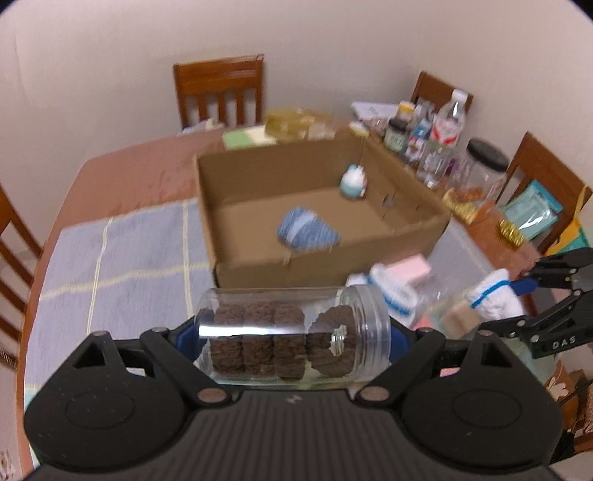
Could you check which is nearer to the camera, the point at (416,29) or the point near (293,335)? Looks like the point near (293,335).
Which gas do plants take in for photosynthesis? Plants take in carbon dioxide for photosynthesis.
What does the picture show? A black robot gripper holds a clear container of dark brown round items above a cluttered table with an open cardboard box, with wooden chairs around it.
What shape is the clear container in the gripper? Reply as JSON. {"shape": "cylinder"}
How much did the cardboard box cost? Can't tell from the photo.
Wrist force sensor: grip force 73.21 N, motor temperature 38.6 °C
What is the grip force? The grip force is 73.21 N.
